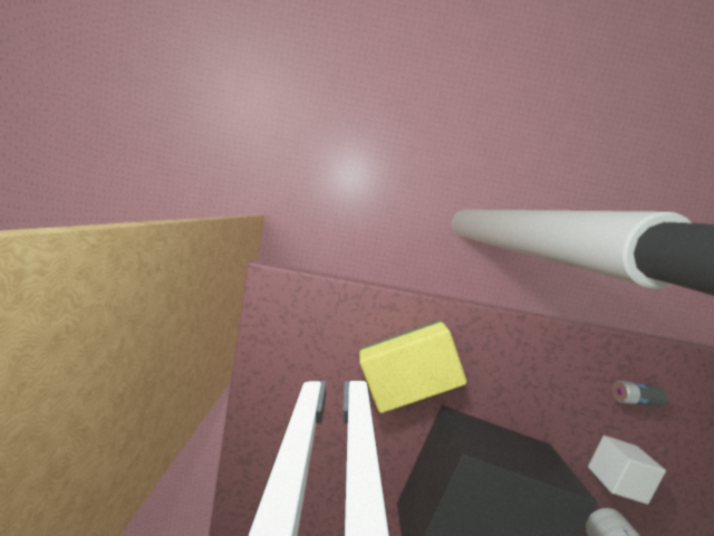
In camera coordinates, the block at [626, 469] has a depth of 43.8 centimeters.
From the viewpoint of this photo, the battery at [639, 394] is 44.7 centimeters away.
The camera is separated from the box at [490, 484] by 38.4 centimeters.
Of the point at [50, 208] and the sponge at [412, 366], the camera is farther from the point at [50, 208].
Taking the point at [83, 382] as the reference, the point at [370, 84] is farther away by 67.9 centimeters.
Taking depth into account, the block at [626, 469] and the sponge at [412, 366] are 28.8 centimeters apart.
